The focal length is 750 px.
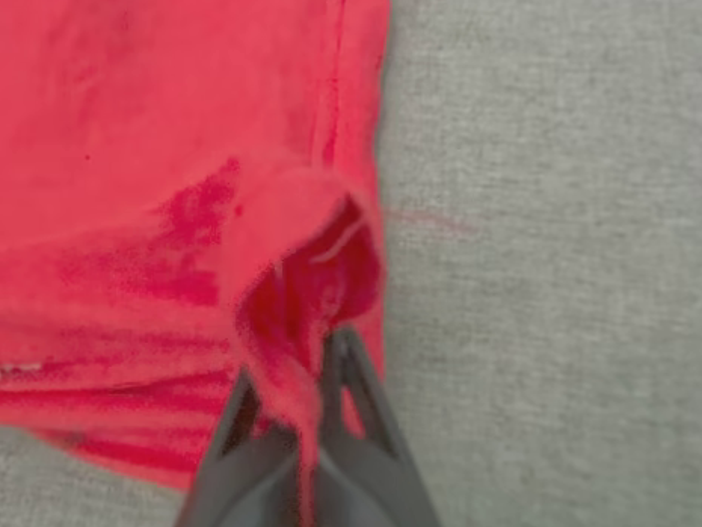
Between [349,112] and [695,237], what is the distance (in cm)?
7.8

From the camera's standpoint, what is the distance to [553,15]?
0.642 ft

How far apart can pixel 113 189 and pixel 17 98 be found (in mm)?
42

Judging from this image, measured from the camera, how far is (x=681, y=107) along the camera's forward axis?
17.7 cm

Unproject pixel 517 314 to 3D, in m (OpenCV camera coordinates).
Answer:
(0.033, 0.010, 0.150)

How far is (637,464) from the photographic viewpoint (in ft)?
0.442

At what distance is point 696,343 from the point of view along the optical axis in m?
0.146

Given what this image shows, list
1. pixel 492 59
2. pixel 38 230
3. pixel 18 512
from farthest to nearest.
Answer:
pixel 492 59 > pixel 38 230 > pixel 18 512

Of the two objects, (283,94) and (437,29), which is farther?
(437,29)

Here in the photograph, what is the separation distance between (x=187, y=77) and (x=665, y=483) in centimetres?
13.5

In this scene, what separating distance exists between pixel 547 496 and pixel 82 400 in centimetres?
8.8

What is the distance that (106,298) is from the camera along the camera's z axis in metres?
0.138

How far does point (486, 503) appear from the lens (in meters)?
0.131

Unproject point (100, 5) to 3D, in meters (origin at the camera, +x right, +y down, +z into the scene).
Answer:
(-0.065, -0.067, 0.191)

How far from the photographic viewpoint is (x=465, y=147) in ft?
0.566

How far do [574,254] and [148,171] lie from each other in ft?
0.305

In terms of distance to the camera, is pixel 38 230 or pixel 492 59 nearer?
pixel 38 230

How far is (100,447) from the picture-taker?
0.445 feet

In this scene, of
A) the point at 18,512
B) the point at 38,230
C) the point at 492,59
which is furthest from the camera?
the point at 492,59

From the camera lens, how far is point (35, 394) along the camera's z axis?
0.139 m

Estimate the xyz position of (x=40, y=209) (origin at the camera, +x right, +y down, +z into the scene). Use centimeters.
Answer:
(-6.8, -1.2, 15.8)

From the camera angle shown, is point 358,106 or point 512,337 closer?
point 512,337
